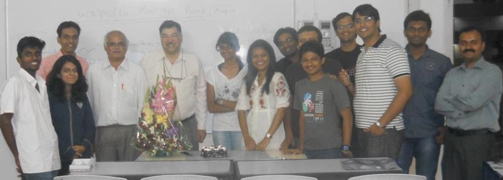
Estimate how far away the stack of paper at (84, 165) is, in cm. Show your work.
Edges: (70, 165), (95, 164)
Real size ≈ 14.3 cm
Apparent size = √((95 - 70)² + (165 - 164)²) = 25 px
Focal length ≈ 570 px
Distance from the camera = focal length × real size / apparent size = 570 × 14.3 / 25 = 326.0 cm
